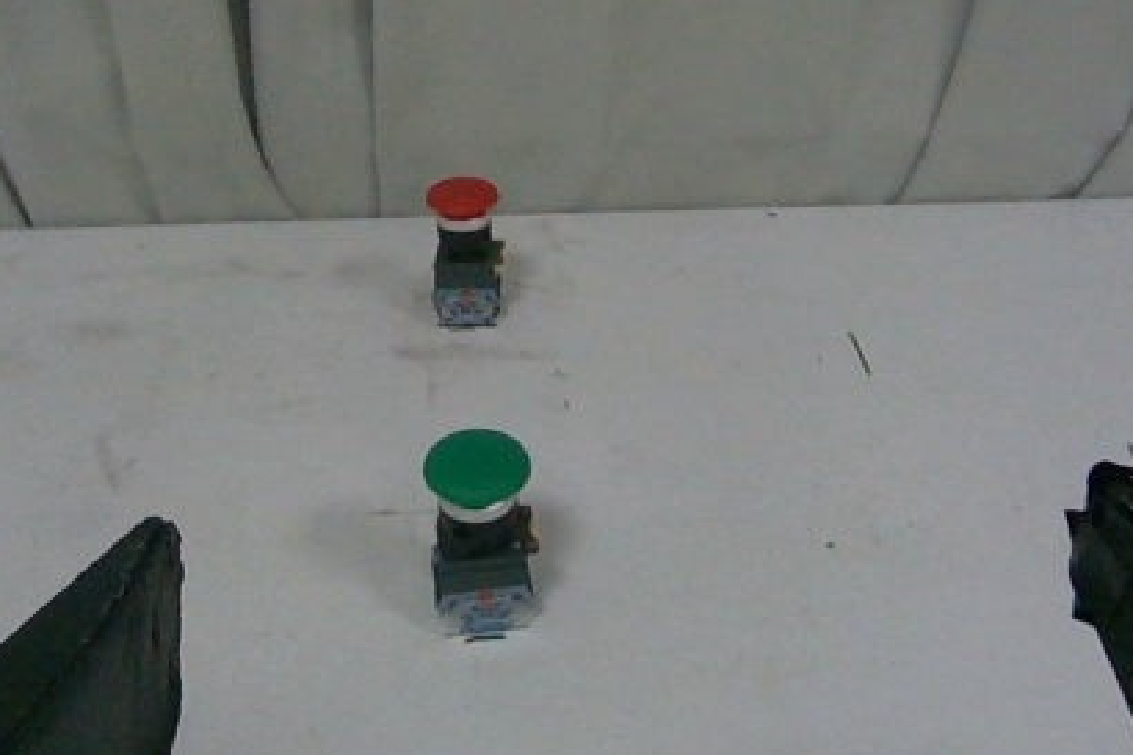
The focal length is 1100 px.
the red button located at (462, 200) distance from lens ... 568 millimeters
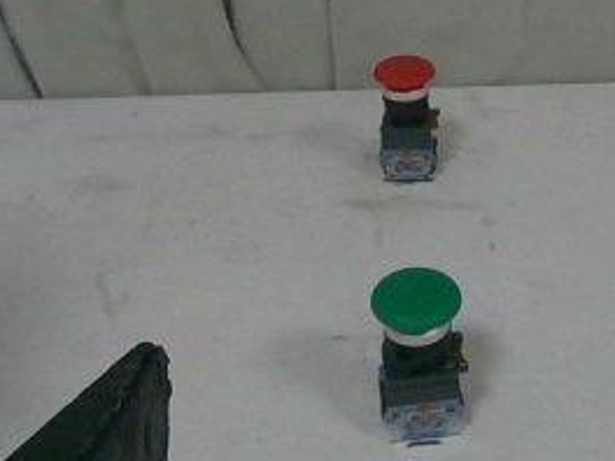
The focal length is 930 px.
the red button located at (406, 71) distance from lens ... 572 millimeters
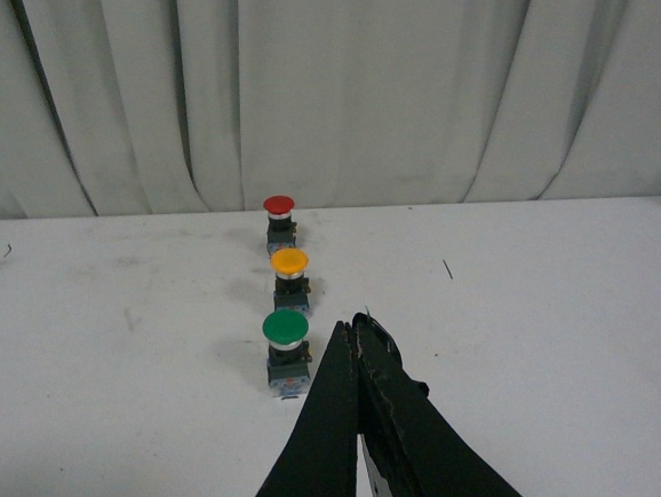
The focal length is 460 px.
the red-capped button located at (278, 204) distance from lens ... 559 millimeters
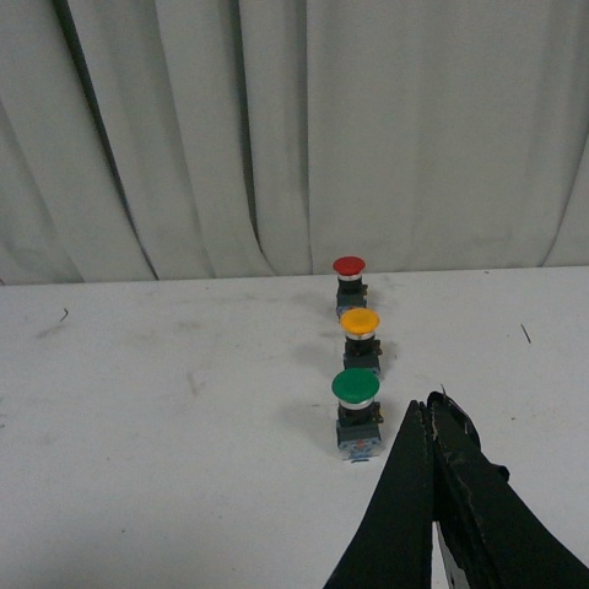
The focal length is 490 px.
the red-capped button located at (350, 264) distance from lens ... 573 millimeters
